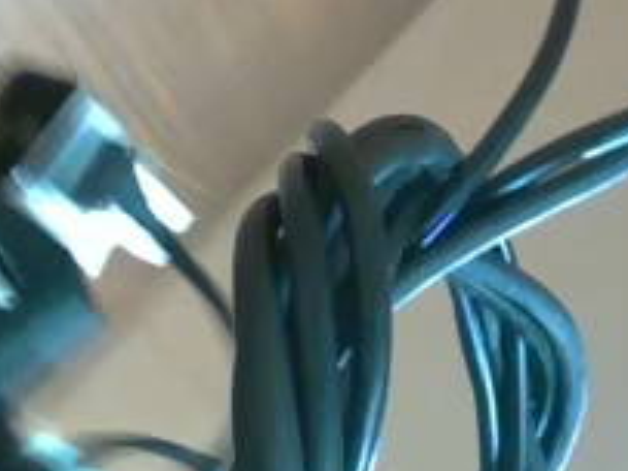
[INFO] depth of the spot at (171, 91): 59.9 centimetres
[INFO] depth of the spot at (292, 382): 9.6 centimetres
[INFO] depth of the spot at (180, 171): 73.0 centimetres
